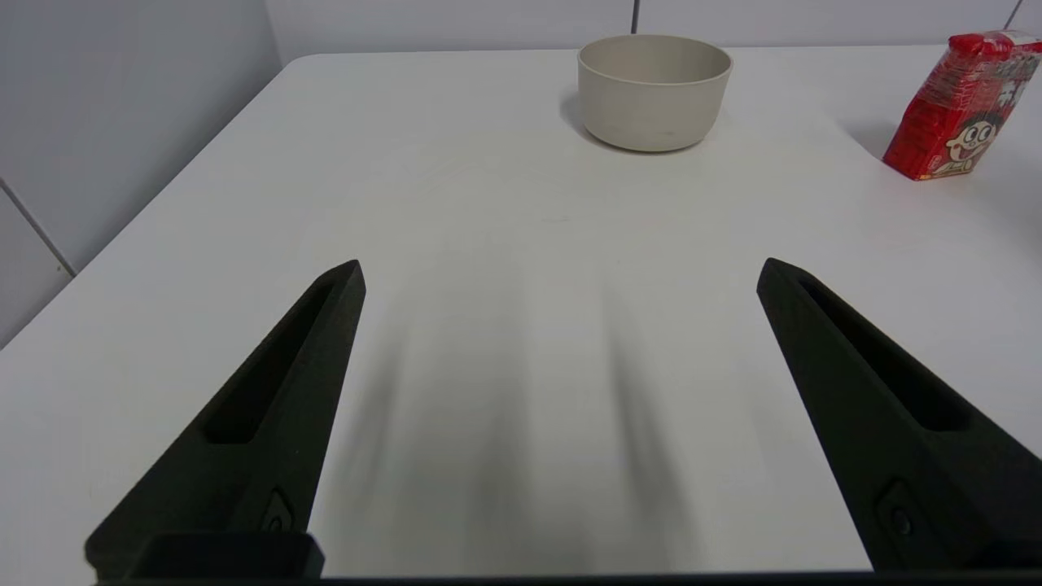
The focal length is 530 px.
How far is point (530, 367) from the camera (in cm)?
24.0
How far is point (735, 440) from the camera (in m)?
0.21
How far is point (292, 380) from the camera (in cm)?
8.4
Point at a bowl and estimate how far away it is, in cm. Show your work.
Pixel: (656, 112)
Edge pixels: (579, 93), (724, 93)
Size in pixels = 724 − 579 = 145 px
Physical size ≈ 10.5 cm
Distance from the camera = focal length × physical size ÷ size in pixels = 530 × 10.5 ÷ 145 = 38.4 cm
